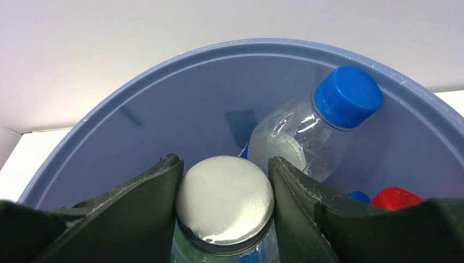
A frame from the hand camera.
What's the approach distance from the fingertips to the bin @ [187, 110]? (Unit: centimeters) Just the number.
6.6
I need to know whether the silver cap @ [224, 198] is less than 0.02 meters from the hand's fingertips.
No.
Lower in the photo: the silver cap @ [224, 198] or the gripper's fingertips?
The silver cap @ [224, 198].
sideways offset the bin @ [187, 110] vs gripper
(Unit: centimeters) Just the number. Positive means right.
-3.4
